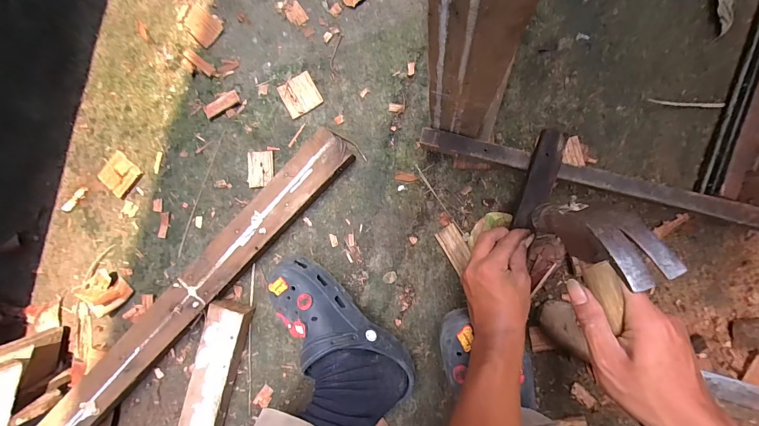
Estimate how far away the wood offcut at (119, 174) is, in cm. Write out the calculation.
Endpoints: (132, 161), (107, 188)
Actual span ≈ 6.2 cm
Span in pixels = sqrt((132 - 107)^2 + (188 - 161)^2) = 37 px
Focal length ≈ 340 px
Distance from the camera = focal length * actual span / span in pixels = 340 * 6.2 / 37 = 57.0 cm
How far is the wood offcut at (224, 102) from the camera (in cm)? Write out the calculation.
Endpoints: (205, 113), (238, 94)
Actual span ≈ 6.4 cm
Span in pixels = sqrt((238 - 205)^2 + (113 - 94)^2) = 38 px
Distance from the camera = focal length * actual span / span in pixels = 340 * 6.4 / 38 = 57.3 cm
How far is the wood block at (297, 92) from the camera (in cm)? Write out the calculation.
Endpoints: (290, 78), (308, 112)
Actual span ≈ 6.3 cm
Span in pixels = sqrt((308 - 290)^2 + (112 - 78)^2) = 38 px
Distance from the camera = focal length * actual span / span in pixels = 340 * 6.3 / 38 = 56.4 cm
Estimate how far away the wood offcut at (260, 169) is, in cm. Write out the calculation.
Endpoints: (260, 151), (260, 187)
Actual span ≈ 6.0 cm
Span in pixels = 187 - 151 = 36 px
Distance from the camera = focal length * actual span / span in pixels = 340 * 6.0 / 36 = 56.7 cm
